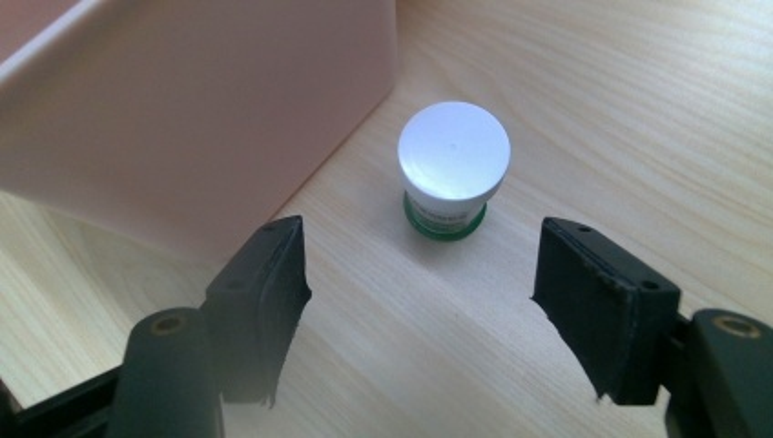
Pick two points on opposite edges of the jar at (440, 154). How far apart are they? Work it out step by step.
True size ≈ 4.0 cm
Edge pixels: (405, 126), (491, 195)
Apparent size = sqrt((491 - 405)^2 + (195 - 126)^2) = 110 px
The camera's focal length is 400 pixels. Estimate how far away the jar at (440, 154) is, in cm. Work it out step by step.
Depth = focal length * true size / apparent size = 400 * 4.0 / 110 = 14.5 cm
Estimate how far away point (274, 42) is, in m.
0.12
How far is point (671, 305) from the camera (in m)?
0.07
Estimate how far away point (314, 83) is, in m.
0.15
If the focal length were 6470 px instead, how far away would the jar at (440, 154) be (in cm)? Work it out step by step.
Depth = focal length * true size / apparent size = 6470 * 4.0 / 110 = 235.3 cm
